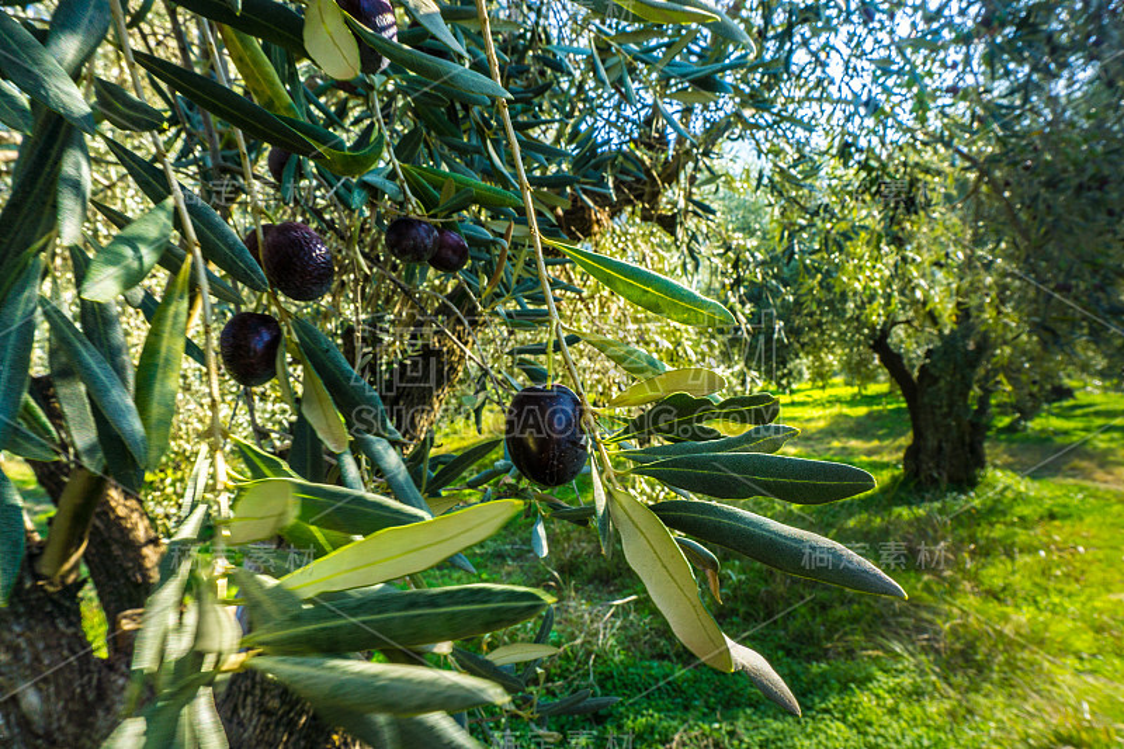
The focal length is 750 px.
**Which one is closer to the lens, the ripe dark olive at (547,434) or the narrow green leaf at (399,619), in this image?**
narrow green leaf

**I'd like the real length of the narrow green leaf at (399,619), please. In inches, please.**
2.1

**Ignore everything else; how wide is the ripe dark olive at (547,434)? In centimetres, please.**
1.9

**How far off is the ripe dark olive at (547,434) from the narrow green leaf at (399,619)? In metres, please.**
0.067

